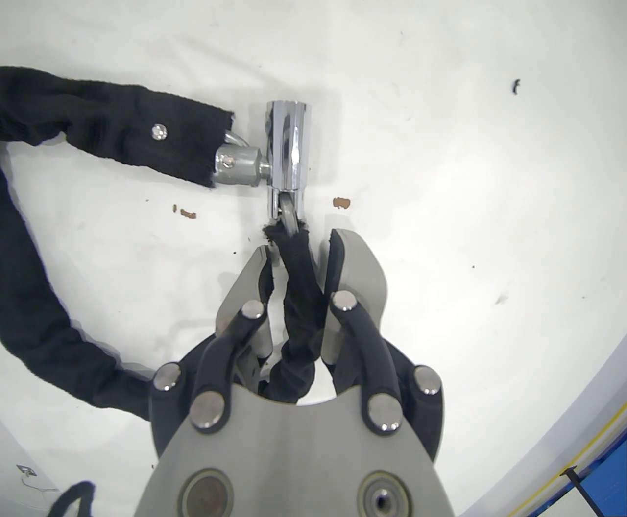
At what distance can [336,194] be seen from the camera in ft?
0.392

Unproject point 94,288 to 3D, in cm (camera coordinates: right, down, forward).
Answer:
(-12.3, 2.2, 13.5)

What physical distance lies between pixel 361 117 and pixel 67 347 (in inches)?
8.33

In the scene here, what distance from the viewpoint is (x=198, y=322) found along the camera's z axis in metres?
0.148

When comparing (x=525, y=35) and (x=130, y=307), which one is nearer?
(x=525, y=35)

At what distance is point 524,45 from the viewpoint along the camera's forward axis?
0.310 feet

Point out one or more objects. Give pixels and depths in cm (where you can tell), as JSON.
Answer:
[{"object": "chain", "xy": [123, 132]}, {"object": "lock", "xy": [288, 152], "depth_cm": 9.7}]

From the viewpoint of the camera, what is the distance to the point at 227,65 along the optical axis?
0.095 metres

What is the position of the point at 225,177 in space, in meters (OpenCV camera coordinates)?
(-0.034, -0.032, 0.102)

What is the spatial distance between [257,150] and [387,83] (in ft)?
0.214

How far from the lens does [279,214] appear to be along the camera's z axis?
0.109m

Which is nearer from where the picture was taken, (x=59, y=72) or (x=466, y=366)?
(x=59, y=72)

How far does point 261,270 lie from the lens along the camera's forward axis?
4.21 inches

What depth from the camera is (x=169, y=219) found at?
0.121m

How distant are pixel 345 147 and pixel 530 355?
0.768 ft

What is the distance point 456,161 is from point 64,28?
0.187m

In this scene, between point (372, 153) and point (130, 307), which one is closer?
point (372, 153)

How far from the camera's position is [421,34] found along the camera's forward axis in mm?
93
